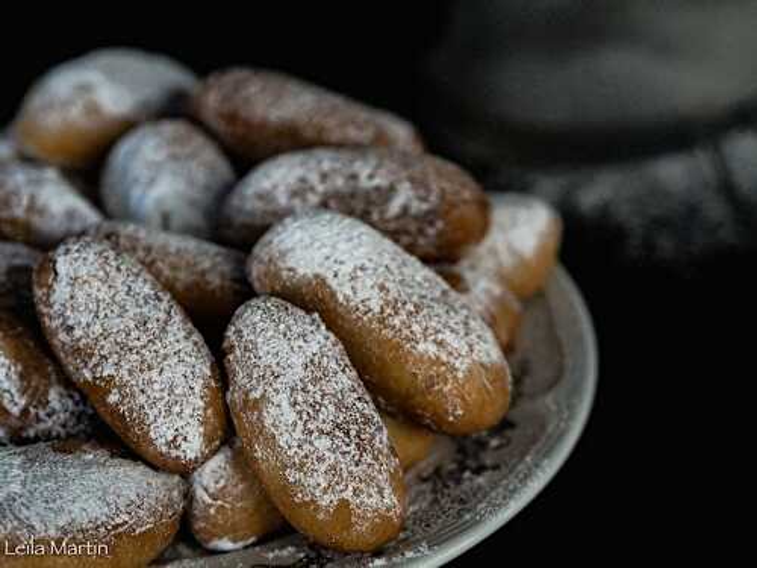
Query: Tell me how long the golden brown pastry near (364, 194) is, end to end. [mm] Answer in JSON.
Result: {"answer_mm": 80}
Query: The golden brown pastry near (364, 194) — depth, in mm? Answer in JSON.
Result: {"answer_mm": 447}
